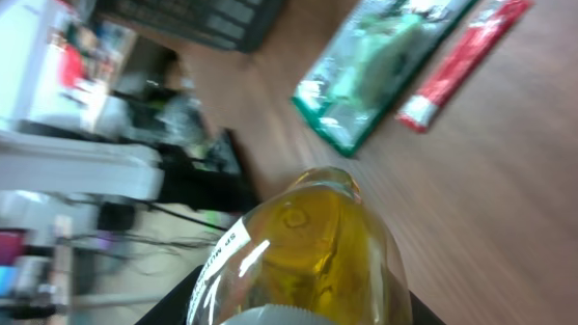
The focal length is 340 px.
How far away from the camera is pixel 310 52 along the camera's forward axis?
51.9 cm

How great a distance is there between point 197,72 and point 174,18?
290 mm

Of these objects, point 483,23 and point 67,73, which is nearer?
point 483,23

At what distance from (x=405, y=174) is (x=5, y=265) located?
77.97 inches

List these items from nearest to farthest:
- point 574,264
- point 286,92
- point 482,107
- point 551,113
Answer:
1. point 574,264
2. point 551,113
3. point 482,107
4. point 286,92

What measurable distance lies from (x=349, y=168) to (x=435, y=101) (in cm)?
13.1

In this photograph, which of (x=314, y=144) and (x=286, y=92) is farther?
(x=286, y=92)

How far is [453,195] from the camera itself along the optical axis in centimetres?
32.5

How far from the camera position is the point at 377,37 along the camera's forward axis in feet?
1.208

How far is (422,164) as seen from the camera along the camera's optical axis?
13.94 inches

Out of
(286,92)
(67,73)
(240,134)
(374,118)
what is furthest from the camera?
(67,73)

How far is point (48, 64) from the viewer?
224.3cm

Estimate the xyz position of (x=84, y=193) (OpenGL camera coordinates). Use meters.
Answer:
(-0.250, -0.038, -0.413)

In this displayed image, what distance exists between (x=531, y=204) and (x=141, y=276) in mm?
2647

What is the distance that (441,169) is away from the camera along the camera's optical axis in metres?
0.338

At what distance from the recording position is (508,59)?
309 mm

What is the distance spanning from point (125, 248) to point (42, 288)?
111.7 cm

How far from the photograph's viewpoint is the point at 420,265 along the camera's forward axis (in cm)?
33.7

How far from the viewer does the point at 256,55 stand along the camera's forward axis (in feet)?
2.075

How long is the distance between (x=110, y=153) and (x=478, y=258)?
42.5 centimetres

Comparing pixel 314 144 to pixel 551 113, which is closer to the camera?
pixel 551 113

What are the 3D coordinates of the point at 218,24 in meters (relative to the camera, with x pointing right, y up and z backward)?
(-0.120, 0.235, -0.569)

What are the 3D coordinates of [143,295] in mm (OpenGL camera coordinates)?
(-999, -914, -2325)
